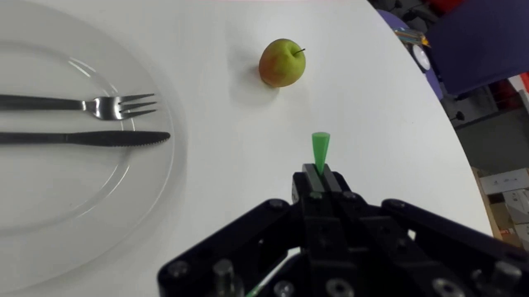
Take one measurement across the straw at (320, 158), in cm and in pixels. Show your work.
True size: about 2.3 cm
Endpoints: (320, 132), (320, 174)
Size in pixels = 174 - 132 = 42 px
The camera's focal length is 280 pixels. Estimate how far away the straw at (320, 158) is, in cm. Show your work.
Depth = focal length * true size / size in pixels = 280 * 2.3 / 42 = 15.3 cm
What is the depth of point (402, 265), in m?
0.078
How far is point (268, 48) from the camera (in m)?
0.416
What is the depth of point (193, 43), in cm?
39.9
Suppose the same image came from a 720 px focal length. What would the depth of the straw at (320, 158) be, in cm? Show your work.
Depth = focal length * true size / size in pixels = 720 * 2.3 / 42 = 39.4 cm
